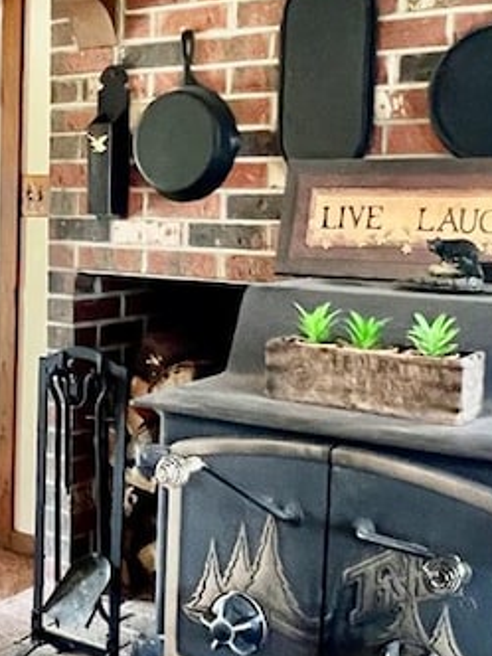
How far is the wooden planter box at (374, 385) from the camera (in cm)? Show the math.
Endpoints: (263, 373), (484, 392)
Real span ≈ 33.4 cm
Span in pixels = √((484 − 263)² + (392 − 373)²) = 222 px
Focal length ≈ 1020 px
Depth = focal length × real span / span in pixels = 1020 × 33.4 / 222 = 153.5 cm
